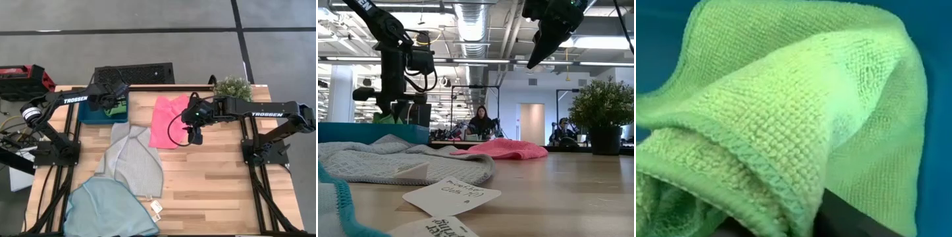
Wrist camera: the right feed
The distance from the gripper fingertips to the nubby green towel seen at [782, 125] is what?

Estimated at 0.035m.

